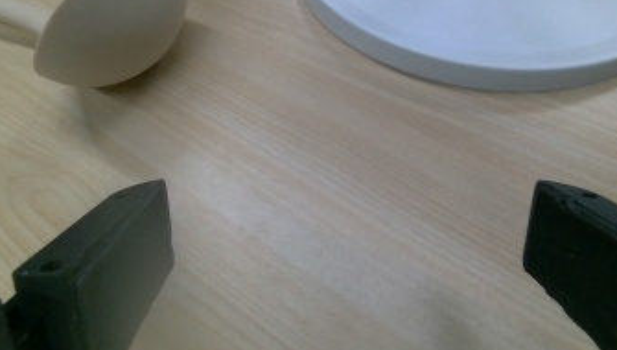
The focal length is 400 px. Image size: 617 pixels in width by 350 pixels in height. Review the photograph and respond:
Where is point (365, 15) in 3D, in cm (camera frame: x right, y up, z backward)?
(2.7, 7.4, -18.5)

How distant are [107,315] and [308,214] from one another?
8.9 centimetres

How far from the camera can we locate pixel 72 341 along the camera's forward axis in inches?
2.40

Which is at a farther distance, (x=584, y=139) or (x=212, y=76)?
(x=212, y=76)

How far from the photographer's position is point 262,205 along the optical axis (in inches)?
5.99

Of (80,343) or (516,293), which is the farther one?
(516,293)

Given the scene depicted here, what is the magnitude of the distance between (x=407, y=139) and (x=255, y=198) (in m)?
0.066

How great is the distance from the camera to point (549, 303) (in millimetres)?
129

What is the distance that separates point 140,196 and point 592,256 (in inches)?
3.58

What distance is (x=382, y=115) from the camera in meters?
0.170

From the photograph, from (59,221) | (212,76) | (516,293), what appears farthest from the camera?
(212,76)

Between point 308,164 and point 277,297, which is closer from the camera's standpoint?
point 277,297

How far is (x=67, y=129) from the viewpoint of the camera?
176 mm

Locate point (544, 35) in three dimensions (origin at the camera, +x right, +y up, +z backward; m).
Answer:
(0.103, 0.061, -0.172)

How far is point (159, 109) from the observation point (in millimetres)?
179

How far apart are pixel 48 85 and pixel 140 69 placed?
55 millimetres

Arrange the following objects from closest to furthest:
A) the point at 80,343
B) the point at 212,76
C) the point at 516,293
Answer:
the point at 80,343 → the point at 516,293 → the point at 212,76

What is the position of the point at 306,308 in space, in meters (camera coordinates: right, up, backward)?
(0.000, -0.044, -0.133)

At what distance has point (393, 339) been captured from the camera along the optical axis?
4.98 inches

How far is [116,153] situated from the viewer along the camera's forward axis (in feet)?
0.552

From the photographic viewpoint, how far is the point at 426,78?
0.178 meters

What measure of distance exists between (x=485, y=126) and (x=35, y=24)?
21.4 cm

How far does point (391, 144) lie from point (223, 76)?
0.084m
